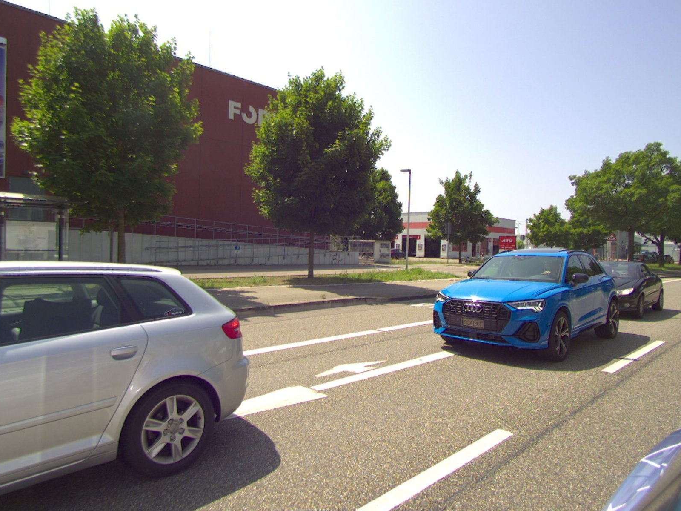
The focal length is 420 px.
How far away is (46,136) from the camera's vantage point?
33.1 feet

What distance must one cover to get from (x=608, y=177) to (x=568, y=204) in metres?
3.58

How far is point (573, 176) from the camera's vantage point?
39.0m

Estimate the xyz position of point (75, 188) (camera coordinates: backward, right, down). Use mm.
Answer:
(-10438, -6811, -1659)

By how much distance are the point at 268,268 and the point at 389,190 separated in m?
21.8

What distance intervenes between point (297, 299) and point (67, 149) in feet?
22.1

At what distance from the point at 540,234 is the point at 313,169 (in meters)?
49.1

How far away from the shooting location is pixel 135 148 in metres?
11.8

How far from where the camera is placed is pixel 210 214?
26692 millimetres

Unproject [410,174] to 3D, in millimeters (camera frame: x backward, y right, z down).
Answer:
(-23473, 3826, -4301)

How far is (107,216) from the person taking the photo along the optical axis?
12085 millimetres

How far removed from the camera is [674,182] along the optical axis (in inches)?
1381

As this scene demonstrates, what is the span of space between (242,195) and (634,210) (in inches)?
1313

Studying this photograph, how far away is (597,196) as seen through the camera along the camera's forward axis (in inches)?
1586

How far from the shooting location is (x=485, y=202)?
40261 mm

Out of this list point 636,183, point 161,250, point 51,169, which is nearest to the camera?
point 51,169

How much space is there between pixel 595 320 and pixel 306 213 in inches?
422

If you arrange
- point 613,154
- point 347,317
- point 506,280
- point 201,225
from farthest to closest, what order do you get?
point 613,154, point 201,225, point 347,317, point 506,280

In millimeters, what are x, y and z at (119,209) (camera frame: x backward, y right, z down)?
(-12679, -6854, -1378)

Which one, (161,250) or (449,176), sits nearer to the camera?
(161,250)

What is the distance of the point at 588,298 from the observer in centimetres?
709

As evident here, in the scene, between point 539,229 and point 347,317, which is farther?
point 539,229
